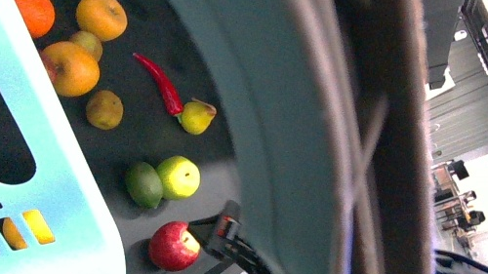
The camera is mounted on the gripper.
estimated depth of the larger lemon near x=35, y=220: 23.3 cm
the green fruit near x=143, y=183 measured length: 7.5 cm
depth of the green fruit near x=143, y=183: 61.2 cm
